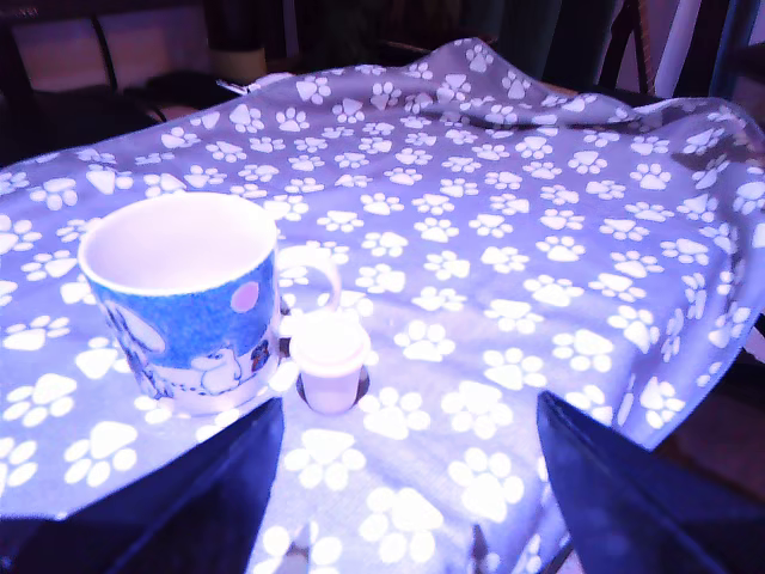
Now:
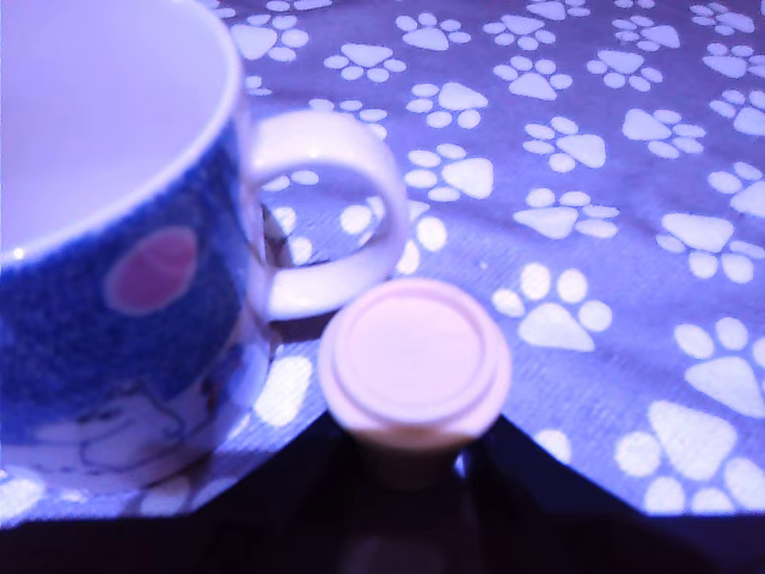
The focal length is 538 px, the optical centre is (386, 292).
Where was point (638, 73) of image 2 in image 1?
[499, 227]
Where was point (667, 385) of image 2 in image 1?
[473, 375]
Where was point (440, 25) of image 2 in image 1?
[386, 200]
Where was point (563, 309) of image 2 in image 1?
[430, 343]
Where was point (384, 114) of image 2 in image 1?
[347, 248]
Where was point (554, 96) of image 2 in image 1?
[446, 240]
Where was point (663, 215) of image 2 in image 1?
[492, 301]
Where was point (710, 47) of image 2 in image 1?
[547, 211]
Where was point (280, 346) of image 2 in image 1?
[283, 358]
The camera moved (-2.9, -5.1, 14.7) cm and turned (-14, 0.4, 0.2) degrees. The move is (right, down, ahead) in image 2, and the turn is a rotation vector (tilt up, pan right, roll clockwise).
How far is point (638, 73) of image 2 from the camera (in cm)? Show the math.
In image 1: (499, 227)
Lens distortion: small
Corrected for the turn = (499, 227) rotated by (14, -0.4, -0.2) degrees = (502, 86)
Parallax in x = 502 - 638 = -136 px
Pixels from centre = 502 - 386 = 116 px
Depth = (focal length * move right - pixels from centre * move ahead) / parallax = (538 * (-2.9) - 116 * 14.7) / (-136) = (-1560.2 - 1705.2) / (-136) = -3265.4 / (-136) = 24.0 cm
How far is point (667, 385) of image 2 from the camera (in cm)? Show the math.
In image 1: (473, 375)
Lens distortion: small
Corrected for the turn = (473, 375) rotated by (14, -0.4, -0.2) degrees = (469, 242)
Parallax in x = 469 - 667 = -198 px
Pixels from centre = 469 - 386 = 83 px
Depth = (focal length * move right - pixels from centre * move ahead) / parallax = (538 * (-2.9) - 83 * 14.7) / (-198) = (-1560.2 - 1220.1) / (-198) = -2780.3 / (-198) = 14.0 cm
